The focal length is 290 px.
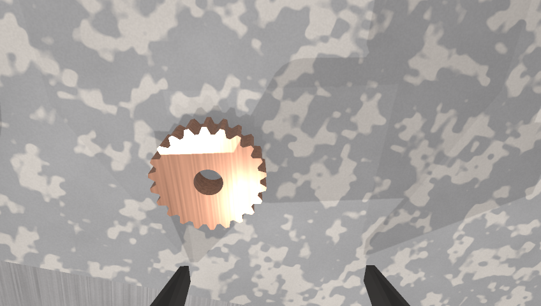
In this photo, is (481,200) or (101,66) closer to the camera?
(101,66)

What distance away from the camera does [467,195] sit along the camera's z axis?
0.130 m

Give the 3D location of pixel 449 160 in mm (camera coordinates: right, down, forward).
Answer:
(75, 3, 122)

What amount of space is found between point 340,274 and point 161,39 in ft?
0.429

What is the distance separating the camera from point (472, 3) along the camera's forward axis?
9.8cm

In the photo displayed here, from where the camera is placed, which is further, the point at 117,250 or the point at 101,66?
the point at 117,250

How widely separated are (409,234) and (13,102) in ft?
0.556

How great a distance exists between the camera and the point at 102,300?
144 millimetres

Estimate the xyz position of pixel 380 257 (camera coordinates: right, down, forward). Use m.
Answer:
(0.054, 0.051, 0.142)

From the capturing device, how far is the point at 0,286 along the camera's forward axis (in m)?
0.137

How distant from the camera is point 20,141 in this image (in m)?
0.108

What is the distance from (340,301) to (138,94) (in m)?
0.139

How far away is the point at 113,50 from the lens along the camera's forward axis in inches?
3.84

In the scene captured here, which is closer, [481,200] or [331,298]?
[481,200]

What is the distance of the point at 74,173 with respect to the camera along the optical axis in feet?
0.378

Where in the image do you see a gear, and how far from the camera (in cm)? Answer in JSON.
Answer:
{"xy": [201, 190], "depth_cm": 11.0}

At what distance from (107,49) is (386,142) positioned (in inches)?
4.23

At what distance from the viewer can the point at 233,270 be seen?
140 millimetres
